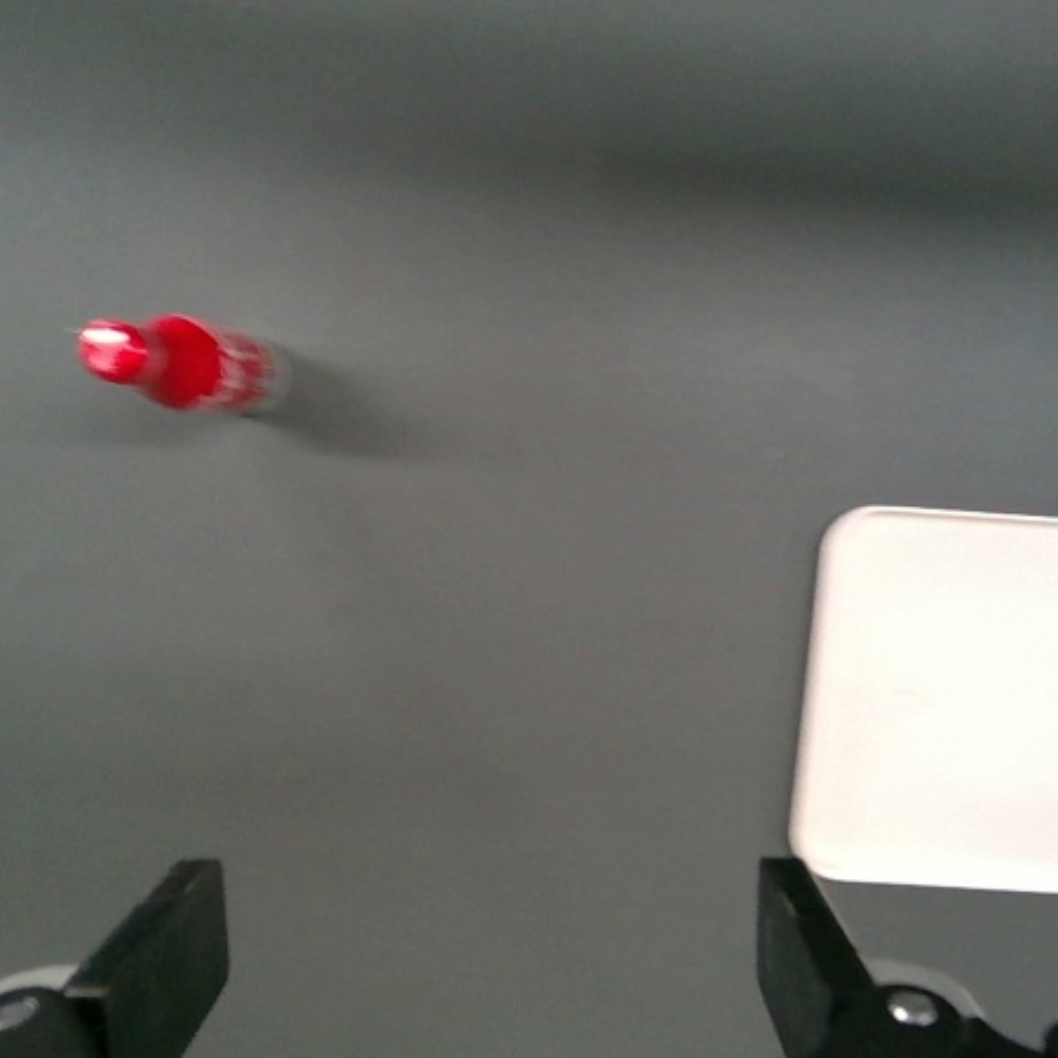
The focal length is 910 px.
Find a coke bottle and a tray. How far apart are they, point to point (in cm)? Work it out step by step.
Coke bottle: pixel (179, 364), depth: about 43.6 cm
Tray: pixel (1045, 707), depth: about 58.2 cm
Difference across the image: about 53.7 cm
Depth difference = 58.2 - 43.6 = 14.6 cm
Straight-line distance = sqrt(difference across the image^2 + depth difference^2) = sqrt(53.7^2 + 14.6^2) = 55.6 cm
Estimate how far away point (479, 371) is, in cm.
55.2
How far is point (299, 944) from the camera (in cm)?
60.5
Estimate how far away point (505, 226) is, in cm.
54.0
